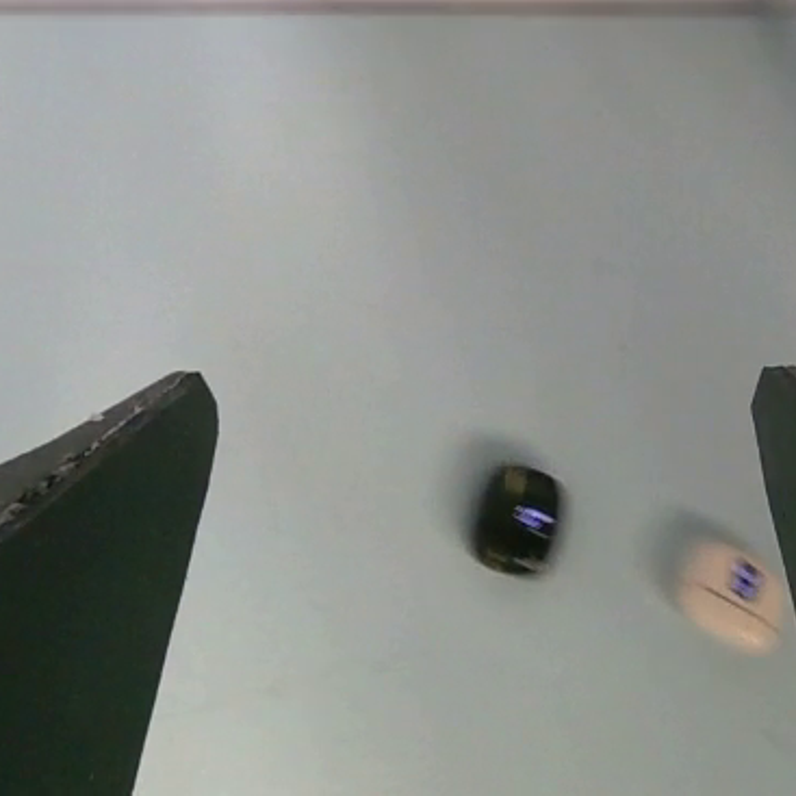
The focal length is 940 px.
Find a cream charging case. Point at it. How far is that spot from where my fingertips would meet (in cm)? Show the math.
Where the fingertips would meet: at (484, 396), depth ≈ 14.9 cm
Cream charging case: at (727, 584), depth ≈ 47.8 cm
Ahead = object depth − fingertip depth = 47.8 − 14.9 = 32.9 cm
Right of the fingertips ≈ 12.1 cm
Down from the fingertips ≈ 13.9 cm
Straight-line distance = √(ahead² + right² + down²) = √(32.9² + 12.1² + 13.9²) = 37.7 cm
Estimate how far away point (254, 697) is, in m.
0.412
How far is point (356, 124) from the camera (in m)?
0.565
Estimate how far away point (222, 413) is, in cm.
46.8
